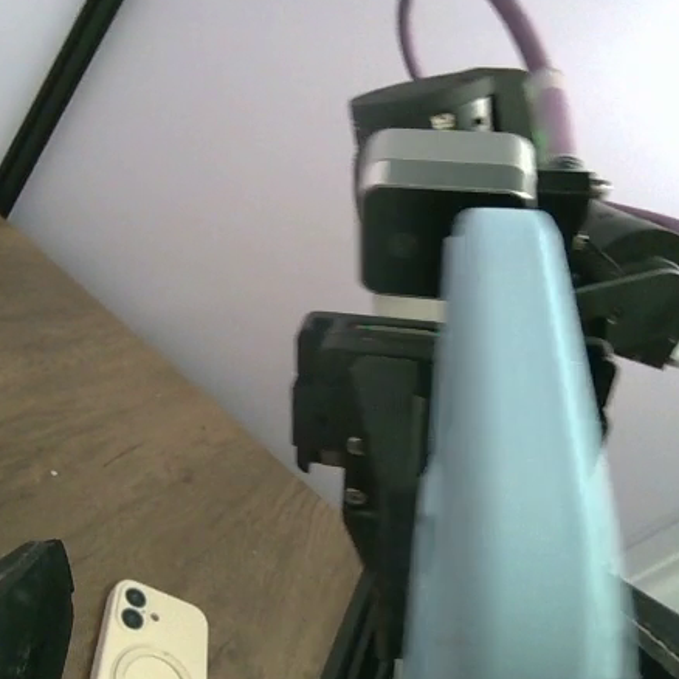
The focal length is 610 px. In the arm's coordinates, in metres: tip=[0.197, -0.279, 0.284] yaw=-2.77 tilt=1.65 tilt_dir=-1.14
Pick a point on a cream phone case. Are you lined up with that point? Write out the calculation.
Cream phone case: at (149, 665)
Going straight down, the gripper lands: below the image
Error right in the image ≈ 0.071 m
Error up in the image ≈ 0.215 m
Image right, in the arm's axes = (cos(yaw), sin(yaw)) = (cos(-2.77), sin(-2.77)) = (-0.932, -0.363)
Image up, in the arm's axes = (-sin(yaw), cos(yaw)) = (0.363, -0.932)
Move = error right · image right + error up · image up = 0.071 · (-0.932, -0.363) + 0.215 · (0.363, -0.932) = (0.012, -0.226) m
New position = tip + move = (0.197, -0.279) + (0.012, -0.226) = (0.209, -0.505) m
Length of the move = √(0.012² + (-0.226)²) = 0.226 m
Lined up (within 0.02 m)? 0.226 ≥ 0.02, so no
